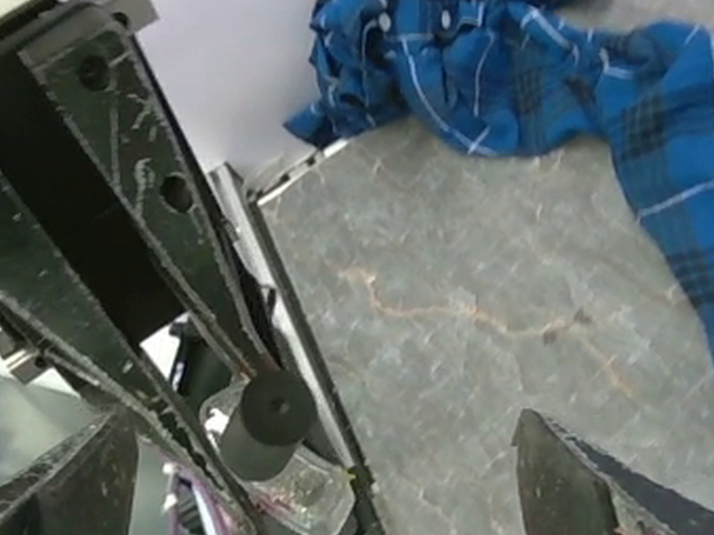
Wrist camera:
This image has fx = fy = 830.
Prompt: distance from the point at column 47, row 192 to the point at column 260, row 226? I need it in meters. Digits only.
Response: 0.565

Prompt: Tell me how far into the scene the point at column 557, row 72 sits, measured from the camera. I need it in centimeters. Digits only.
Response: 65.4

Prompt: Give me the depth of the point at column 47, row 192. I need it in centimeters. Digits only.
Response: 20.5

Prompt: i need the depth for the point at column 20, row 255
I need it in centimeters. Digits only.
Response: 18.6

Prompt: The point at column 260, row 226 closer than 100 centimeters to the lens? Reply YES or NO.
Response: YES

